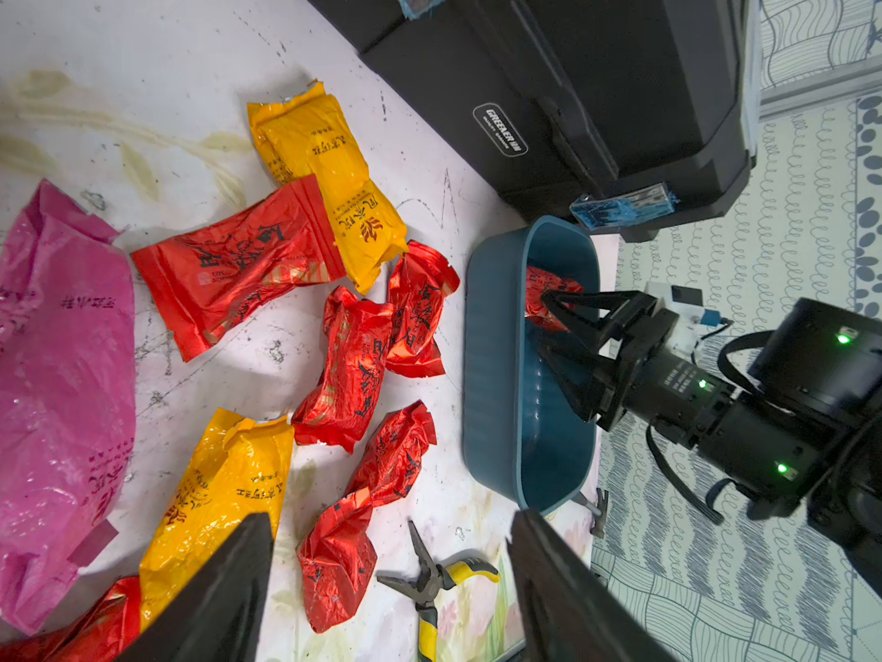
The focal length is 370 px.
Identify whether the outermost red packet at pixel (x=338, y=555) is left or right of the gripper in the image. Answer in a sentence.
With respect to the fingers, the outermost red packet at pixel (x=338, y=555) is located on the left.
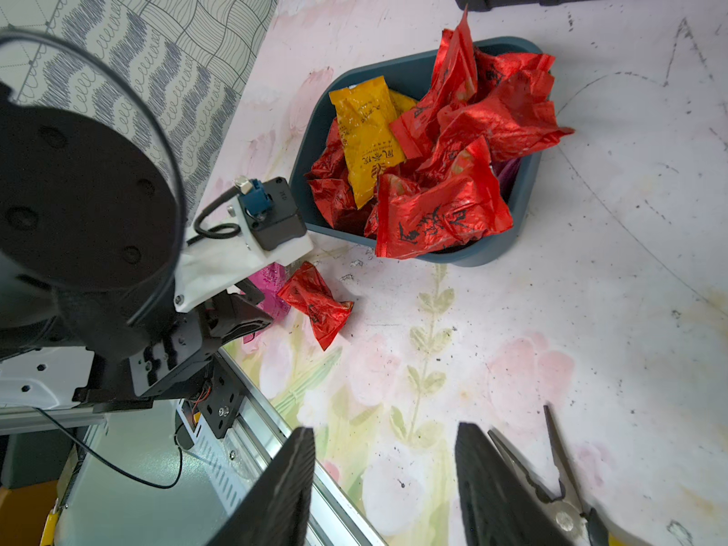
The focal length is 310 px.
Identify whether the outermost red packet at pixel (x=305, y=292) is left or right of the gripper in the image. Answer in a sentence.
With respect to the fingers, the outermost red packet at pixel (x=305, y=292) is located on the left.
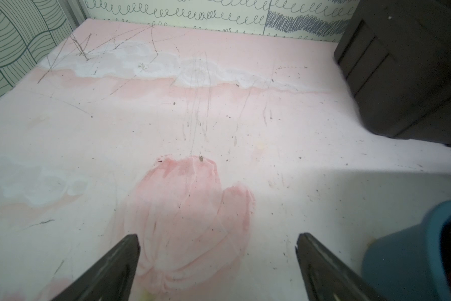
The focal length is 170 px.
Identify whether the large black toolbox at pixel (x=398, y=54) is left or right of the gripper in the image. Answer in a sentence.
With respect to the fingers, the large black toolbox at pixel (x=398, y=54) is located on the right.
